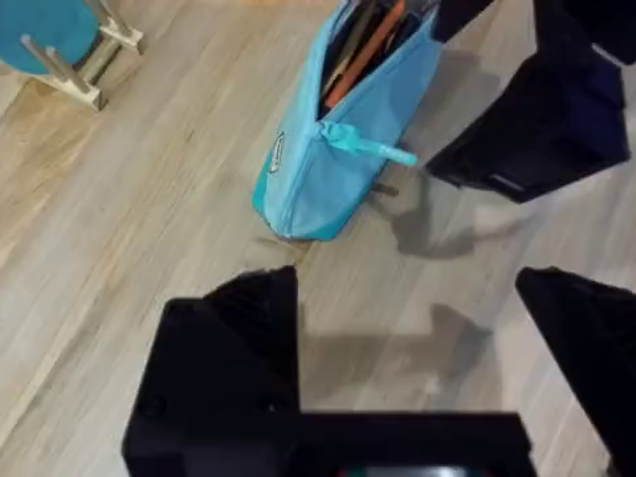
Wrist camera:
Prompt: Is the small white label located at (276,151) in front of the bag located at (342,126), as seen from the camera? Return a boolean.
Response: False

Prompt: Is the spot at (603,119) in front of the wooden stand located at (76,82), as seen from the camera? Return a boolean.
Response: True

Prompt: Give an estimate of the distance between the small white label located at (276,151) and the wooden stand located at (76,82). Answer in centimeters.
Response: Roughly 19.1 cm in a straight line.

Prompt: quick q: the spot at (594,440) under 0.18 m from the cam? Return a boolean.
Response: False

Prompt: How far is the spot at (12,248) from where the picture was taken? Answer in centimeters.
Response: About 41.1 cm from the camera.

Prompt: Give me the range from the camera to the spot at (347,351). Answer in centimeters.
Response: It's 38.2 cm away.

